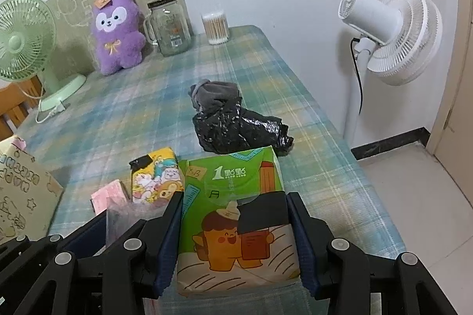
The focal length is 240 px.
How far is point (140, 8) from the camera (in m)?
0.556
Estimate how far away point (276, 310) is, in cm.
12.7
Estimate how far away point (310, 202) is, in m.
0.186
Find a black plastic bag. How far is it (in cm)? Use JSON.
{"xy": [228, 130], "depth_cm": 23.1}
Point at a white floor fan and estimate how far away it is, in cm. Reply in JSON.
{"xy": [399, 29], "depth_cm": 44.9}
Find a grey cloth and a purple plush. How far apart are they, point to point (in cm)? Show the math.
Grey cloth: pixel (210, 96), depth ≈ 28.0 cm
Purple plush: pixel (121, 41), depth ≈ 51.0 cm
Offset in the image plane ≈ 31.2 cm
Depth offset = 51.0 - 28.0 = 23.0 cm
Total distance = √(offset in the image plane² + depth offset²) = √(31.2² + 23.0²) = 38.8 cm
